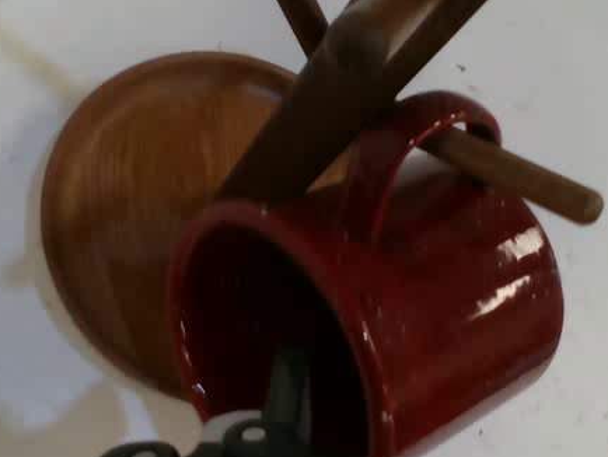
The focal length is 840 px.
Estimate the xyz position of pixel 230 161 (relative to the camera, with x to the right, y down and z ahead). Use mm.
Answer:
(-31, -28, 355)

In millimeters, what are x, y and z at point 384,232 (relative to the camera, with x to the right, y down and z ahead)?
(21, 1, 222)

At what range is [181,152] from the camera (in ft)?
1.15

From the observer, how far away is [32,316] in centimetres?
32.3

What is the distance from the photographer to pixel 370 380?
203 mm

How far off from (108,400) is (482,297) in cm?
16.1

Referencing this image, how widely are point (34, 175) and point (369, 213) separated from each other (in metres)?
0.18

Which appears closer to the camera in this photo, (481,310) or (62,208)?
(481,310)

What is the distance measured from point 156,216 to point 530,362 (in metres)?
0.16

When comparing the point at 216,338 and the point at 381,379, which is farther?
the point at 216,338

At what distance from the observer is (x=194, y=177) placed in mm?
348

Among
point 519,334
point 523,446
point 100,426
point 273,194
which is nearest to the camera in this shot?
point 519,334

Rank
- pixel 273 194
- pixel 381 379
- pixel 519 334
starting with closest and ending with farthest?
pixel 381 379 → pixel 519 334 → pixel 273 194

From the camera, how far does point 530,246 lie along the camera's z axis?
0.774ft

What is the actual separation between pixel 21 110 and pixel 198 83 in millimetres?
71

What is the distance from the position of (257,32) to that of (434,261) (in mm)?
213

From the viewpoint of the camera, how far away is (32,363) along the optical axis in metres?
0.32

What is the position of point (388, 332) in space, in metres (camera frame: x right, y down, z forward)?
(0.021, 0.026, 0.206)

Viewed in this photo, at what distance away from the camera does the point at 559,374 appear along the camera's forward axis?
387mm

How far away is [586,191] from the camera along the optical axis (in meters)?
0.20

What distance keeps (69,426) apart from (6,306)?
5.1cm

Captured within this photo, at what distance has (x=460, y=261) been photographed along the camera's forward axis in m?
0.22

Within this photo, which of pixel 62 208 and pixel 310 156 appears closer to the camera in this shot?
pixel 310 156
